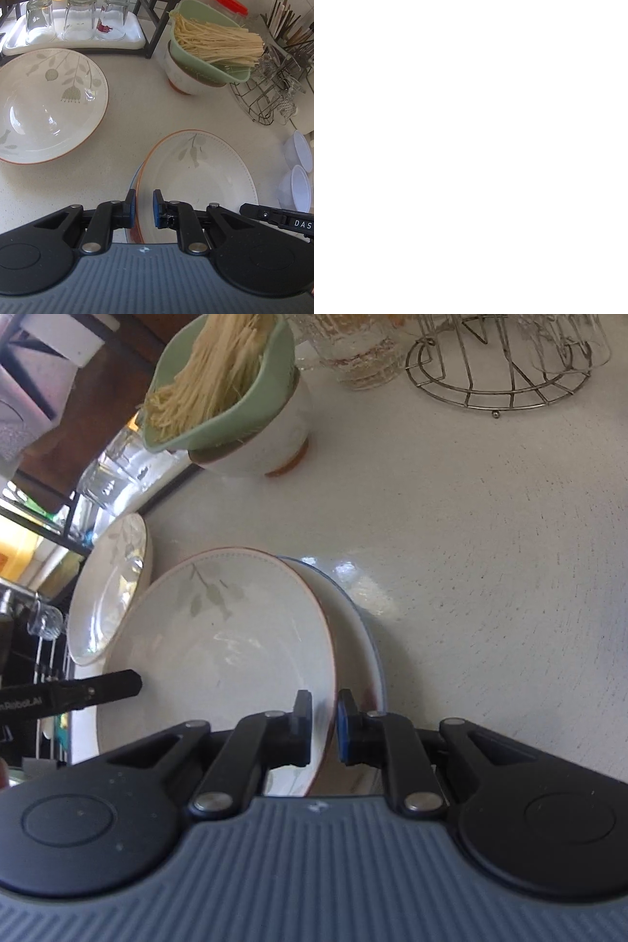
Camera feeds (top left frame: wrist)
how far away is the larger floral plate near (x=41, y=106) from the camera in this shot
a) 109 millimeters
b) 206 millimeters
b
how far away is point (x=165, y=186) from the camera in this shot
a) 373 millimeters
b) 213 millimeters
b
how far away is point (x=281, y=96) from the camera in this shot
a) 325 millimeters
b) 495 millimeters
a
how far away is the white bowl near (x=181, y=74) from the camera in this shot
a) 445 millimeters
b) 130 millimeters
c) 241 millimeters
c
